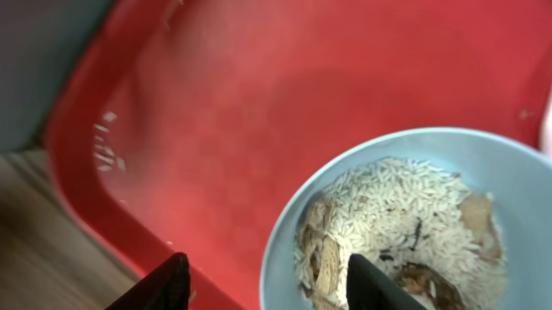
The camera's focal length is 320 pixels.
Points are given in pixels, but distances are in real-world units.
Euclidean distance pixel (496,36) to pixel (176,18): 13.5 cm
pixel (246,102) distance from viewpoint: 14.3 cm
pixel (176,18) camera range: 14.0 cm
farther from viewpoint pixel (496,36) vs pixel (87,163): pixel (87,163)
depth reading for pixel (109,241): 14.9 cm
pixel (24,7) depth: 12.0 cm
